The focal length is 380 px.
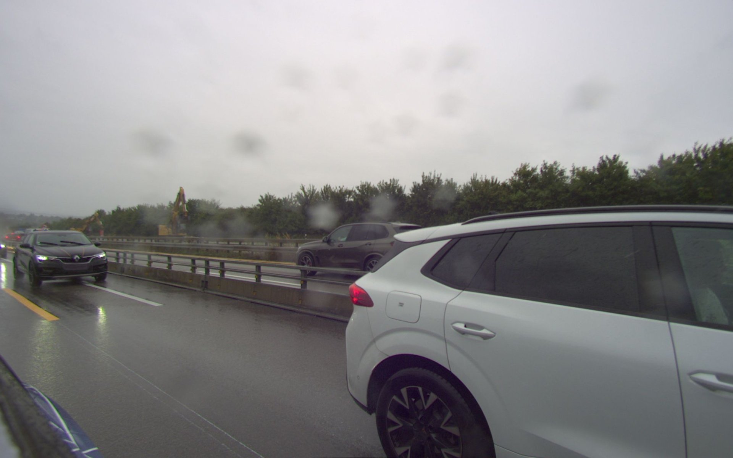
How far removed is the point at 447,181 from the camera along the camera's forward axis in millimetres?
46204

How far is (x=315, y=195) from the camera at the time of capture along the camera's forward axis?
56.1 m

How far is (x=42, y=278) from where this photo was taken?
1103 cm

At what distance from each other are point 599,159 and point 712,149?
23.9 feet

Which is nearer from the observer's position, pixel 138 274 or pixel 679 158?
pixel 138 274

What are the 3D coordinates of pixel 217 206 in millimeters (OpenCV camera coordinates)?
(-29097, -4191, 77352)

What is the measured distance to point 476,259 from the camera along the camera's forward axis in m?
2.15

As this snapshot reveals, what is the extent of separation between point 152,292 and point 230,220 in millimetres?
61201

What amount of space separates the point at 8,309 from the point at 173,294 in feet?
11.1

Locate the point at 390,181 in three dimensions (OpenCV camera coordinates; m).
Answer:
(3.73, -5.59, 47.81)

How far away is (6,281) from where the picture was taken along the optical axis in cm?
1223

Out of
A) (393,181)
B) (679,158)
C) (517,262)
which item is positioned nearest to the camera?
(517,262)

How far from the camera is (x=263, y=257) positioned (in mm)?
20943

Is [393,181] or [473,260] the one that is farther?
[393,181]

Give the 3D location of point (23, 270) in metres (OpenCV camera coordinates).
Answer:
(-9.96, 1.22, 11.26)

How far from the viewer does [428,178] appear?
45.4 meters

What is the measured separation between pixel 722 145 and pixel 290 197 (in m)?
51.4

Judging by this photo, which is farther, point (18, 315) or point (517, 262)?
point (18, 315)

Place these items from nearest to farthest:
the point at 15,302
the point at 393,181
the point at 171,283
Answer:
the point at 15,302
the point at 171,283
the point at 393,181

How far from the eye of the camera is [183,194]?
56626 millimetres

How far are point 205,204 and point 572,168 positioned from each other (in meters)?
65.0

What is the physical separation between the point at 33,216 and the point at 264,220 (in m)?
34.4

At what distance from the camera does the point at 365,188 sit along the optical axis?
5189 centimetres
